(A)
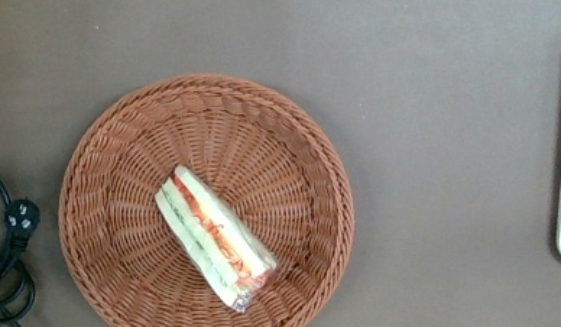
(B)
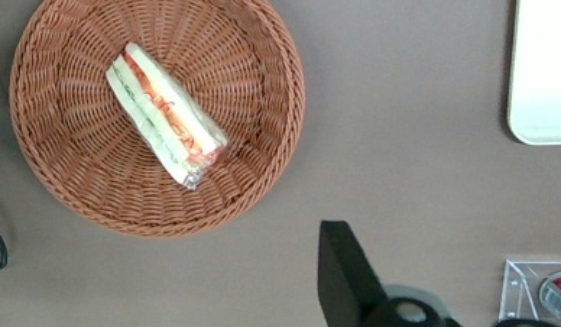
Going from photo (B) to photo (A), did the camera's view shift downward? no
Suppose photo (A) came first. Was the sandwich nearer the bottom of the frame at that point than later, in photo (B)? yes
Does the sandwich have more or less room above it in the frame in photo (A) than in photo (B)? more
